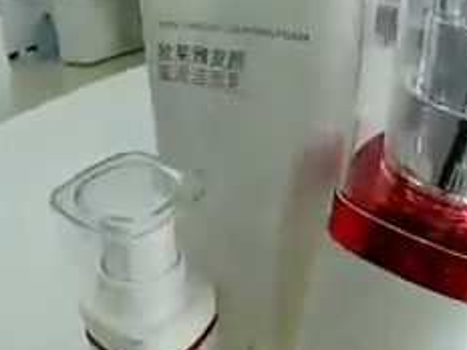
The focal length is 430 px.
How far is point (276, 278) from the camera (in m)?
0.10
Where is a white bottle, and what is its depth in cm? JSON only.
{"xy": [145, 304], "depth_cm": 9.2}
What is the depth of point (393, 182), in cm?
6.6
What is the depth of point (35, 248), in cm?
27.1
